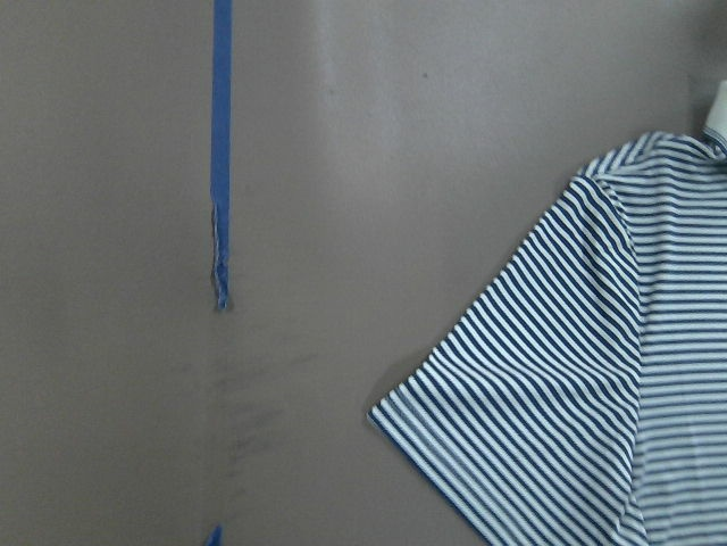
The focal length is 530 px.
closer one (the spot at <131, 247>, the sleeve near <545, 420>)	The spot at <131, 247>.
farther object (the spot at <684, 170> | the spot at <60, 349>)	The spot at <684, 170>.
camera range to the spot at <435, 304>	32 centimeters.
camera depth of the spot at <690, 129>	39 centimeters.
